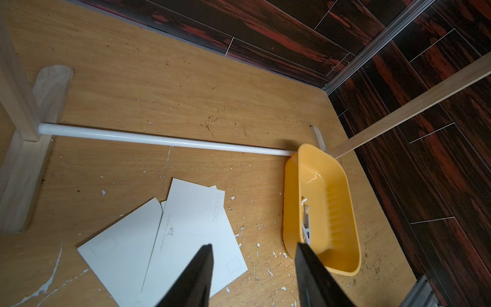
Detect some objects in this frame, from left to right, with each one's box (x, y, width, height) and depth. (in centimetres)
- white envelope: [78, 179, 169, 128]; 22.0 cm
- yellow plastic bin: [283, 144, 78, 132]; 46.2 cm

